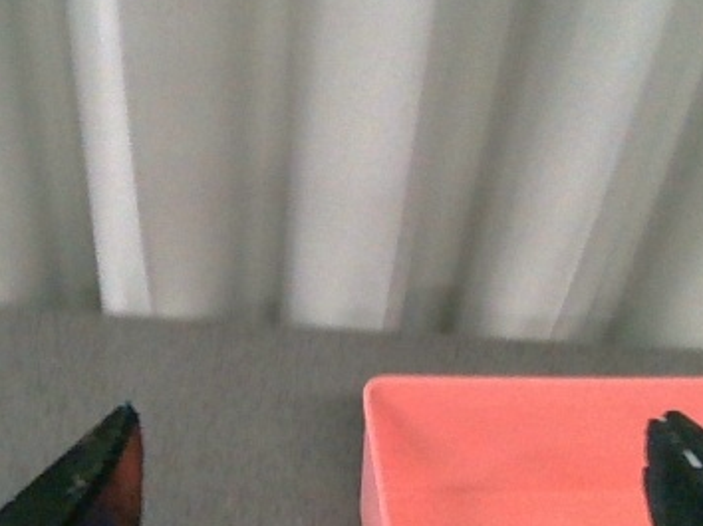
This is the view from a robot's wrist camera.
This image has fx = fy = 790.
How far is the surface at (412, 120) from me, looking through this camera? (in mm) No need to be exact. 540
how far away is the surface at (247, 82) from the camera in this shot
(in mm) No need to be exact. 567
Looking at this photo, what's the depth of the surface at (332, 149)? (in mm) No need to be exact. 569
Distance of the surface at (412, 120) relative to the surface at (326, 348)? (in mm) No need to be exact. 209
